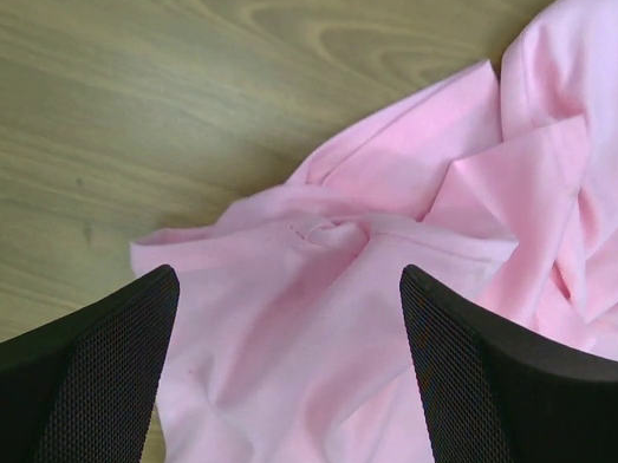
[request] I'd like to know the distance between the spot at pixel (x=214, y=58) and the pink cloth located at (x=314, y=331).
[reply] 143mm
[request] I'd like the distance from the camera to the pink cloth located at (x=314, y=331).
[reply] 213mm
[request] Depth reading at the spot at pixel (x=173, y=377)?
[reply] 240mm
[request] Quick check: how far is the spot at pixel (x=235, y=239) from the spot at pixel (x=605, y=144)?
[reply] 200mm
